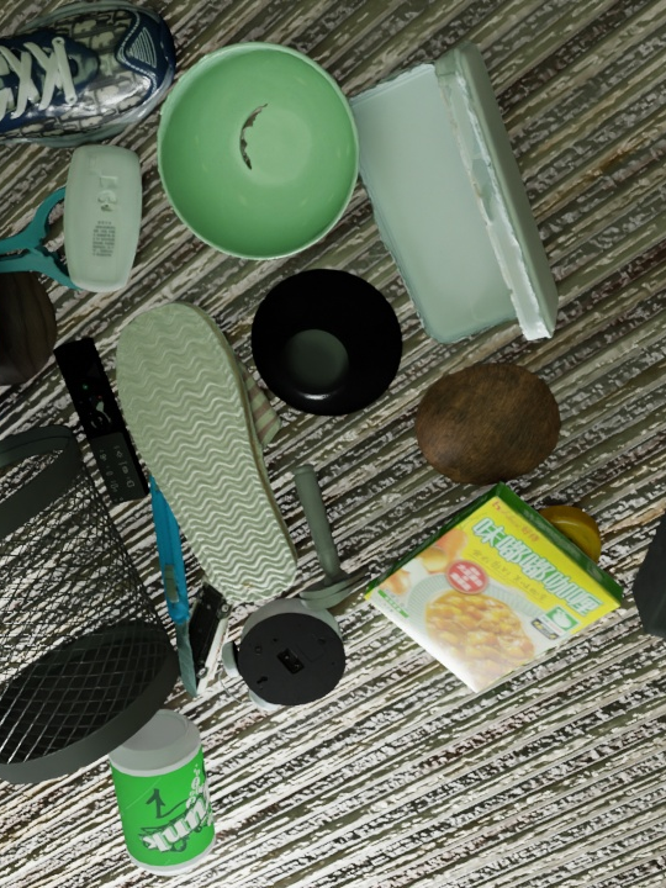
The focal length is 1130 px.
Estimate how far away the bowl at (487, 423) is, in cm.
89.6
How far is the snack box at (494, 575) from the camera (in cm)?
92.7
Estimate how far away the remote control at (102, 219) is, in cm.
89.3
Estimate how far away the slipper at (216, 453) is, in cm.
94.8
